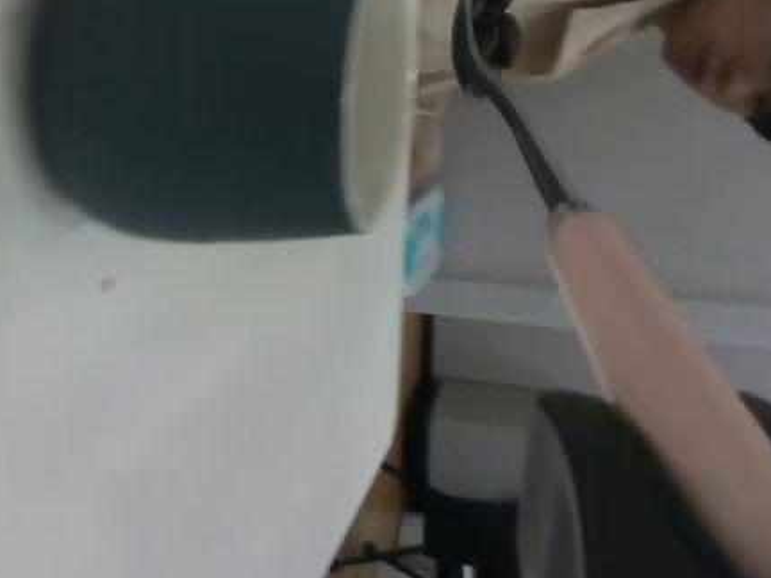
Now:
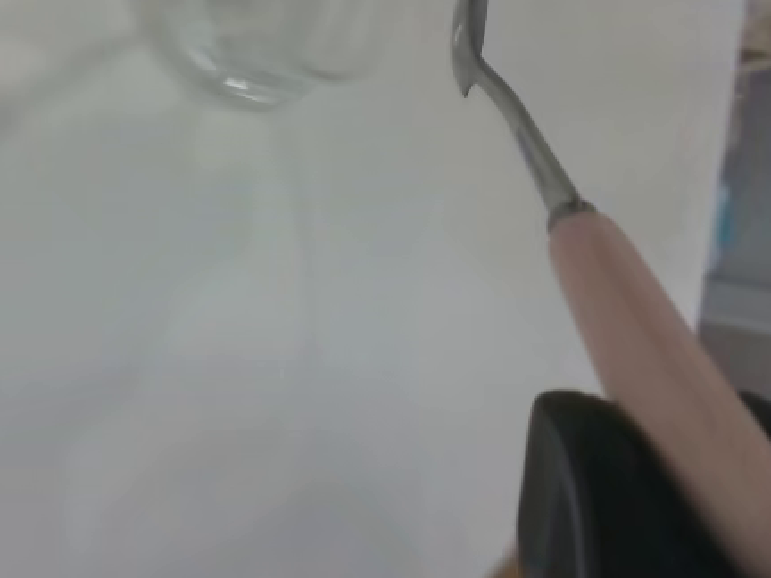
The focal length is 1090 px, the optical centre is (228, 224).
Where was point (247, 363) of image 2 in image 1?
out of view
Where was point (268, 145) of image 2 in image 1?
out of view
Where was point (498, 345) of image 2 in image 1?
out of view
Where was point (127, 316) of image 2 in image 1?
out of view
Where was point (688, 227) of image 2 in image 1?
[362, 330]
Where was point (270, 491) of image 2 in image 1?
out of view
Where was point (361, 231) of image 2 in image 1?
out of view
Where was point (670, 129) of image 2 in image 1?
[319, 260]
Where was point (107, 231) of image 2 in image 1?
out of view
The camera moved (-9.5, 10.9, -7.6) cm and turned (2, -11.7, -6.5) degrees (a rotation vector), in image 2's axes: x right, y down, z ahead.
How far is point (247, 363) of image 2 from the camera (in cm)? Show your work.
In image 1: out of view, so can't triangulate
Depth by eye ≈ 28.1 cm
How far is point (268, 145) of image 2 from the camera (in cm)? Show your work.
In image 1: out of view, so can't triangulate
Depth by eye ≈ 27.1 cm
